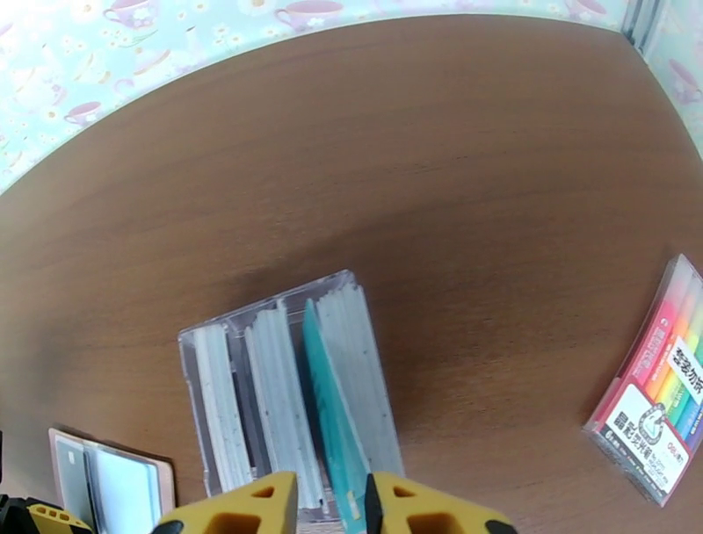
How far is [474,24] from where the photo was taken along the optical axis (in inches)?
10.11

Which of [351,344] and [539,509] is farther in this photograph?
[539,509]

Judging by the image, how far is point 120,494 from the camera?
0.681ft

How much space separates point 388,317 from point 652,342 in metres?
0.169

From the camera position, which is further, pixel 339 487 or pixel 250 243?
pixel 250 243

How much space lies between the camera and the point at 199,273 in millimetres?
243

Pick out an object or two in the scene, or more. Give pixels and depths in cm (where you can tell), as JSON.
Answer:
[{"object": "clear case", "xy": [189, 338]}, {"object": "teal card", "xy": [324, 414], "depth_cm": 13.8}, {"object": "highlighter pack", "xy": [655, 403]}, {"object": "credit cards", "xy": [351, 369], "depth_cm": 13.2}]

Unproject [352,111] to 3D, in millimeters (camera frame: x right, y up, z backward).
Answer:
(5, 133, -250)

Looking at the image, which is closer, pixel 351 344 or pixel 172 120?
pixel 351 344

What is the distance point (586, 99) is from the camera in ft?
0.714

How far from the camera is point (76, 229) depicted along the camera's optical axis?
28.8cm

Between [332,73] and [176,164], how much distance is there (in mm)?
150

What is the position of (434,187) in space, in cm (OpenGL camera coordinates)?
(5.6, 6.6, -22.4)

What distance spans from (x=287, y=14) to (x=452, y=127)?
0.227 meters

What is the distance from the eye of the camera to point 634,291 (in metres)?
0.182

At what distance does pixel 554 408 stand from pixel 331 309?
0.476ft

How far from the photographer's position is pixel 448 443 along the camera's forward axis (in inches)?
7.42

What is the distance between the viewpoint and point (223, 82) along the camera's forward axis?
28.9cm
